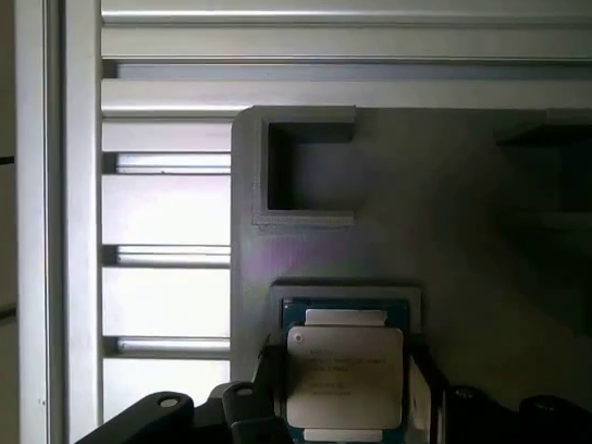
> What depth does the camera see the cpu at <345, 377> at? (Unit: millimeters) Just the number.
154
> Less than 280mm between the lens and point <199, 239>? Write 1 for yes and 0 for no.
1
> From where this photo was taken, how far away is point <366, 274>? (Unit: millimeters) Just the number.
174
